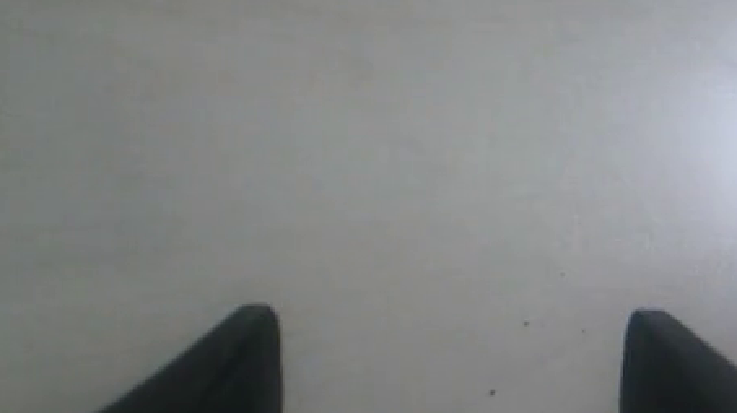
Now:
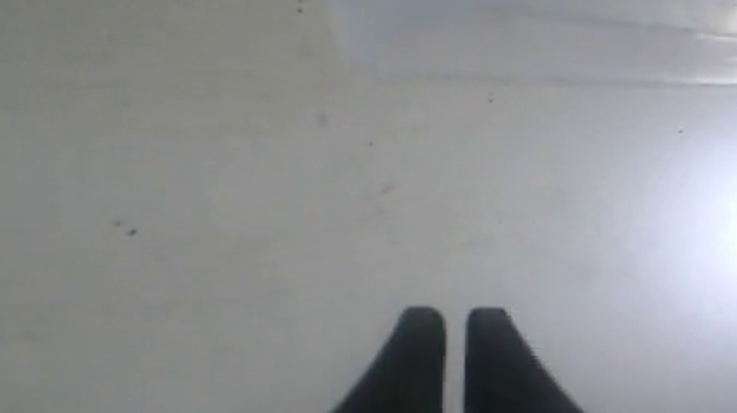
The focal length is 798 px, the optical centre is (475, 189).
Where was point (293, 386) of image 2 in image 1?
[436, 126]
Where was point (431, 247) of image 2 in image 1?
[584, 10]
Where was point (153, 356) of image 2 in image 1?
[297, 64]
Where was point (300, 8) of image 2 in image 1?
out of view
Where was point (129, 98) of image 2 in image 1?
out of view
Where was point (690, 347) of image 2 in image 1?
out of view
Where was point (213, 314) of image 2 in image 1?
[358, 32]
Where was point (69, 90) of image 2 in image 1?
out of view
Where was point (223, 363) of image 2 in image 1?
[367, 86]
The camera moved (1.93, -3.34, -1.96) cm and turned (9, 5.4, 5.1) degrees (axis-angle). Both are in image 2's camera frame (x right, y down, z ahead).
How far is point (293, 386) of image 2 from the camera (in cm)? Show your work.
Match in image 1: (436, 126)
Lens distortion: small
Without the rotation = (436, 126) rotated by (-9, -5.4, -5.1) degrees = (360, 259)
Disparity in y = 259 - 386 = -127 px
Pixels from centre = 259 - 189 = 70 px
Depth = (focal length * move down - pixels from centre * move ahead) / disparity = (798 * (-3.34) - 70 * (-1.96)) / (-127) = (-2665.32 - (-137.2)) / (-127) = -2528.12 / (-127) = 19.9 cm
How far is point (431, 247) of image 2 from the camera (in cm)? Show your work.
Match in image 1: (584, 10)
Lens distortion: small
Without the rotation = (584, 10) rotated by (-9, -5.4, -5.1) degrees = (496, 134)
Disparity in y = 134 - 247 = -113 px
Pixels from centre = 134 - 189 = -55 px
Depth = (focal length * move down - pixels from centre * move ahead) / disparity = (798 * (-3.34) - (-55) * (-1.96)) / (-113) = (-2665.32 - 107.8) / (-113) = -2773.12 / (-113) = 24.5 cm
